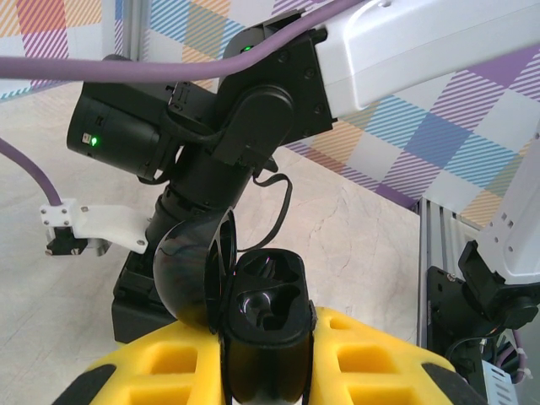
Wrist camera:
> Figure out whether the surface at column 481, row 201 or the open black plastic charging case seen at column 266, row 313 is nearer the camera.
the open black plastic charging case seen at column 266, row 313
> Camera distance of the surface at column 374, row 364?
~2.7 inches
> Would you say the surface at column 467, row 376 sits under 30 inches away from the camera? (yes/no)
yes
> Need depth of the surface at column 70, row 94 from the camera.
~23.2 inches
